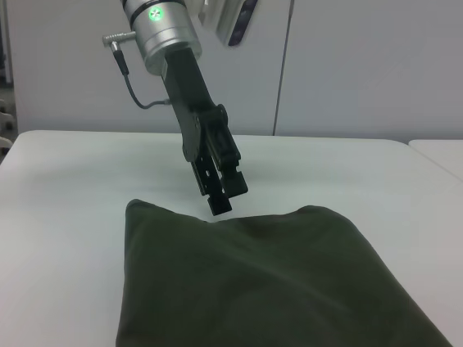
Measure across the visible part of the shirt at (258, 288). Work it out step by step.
Physical size ≈ 22.0 cm
Opposite edges: (124, 288), (402, 288)
Size in pixels = 402 − 124 = 278 px
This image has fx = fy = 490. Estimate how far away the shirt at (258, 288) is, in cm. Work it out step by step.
Depth = focal length × physical size ÷ size in pixels = 490 × 22.0 ÷ 278 = 38.8 cm
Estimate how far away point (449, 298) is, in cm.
41.2
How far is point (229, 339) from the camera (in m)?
0.33
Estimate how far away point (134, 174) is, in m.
0.60
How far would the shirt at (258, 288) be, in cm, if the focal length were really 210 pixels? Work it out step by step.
Depth = focal length × physical size ÷ size in pixels = 210 × 22.0 ÷ 278 = 16.6 cm
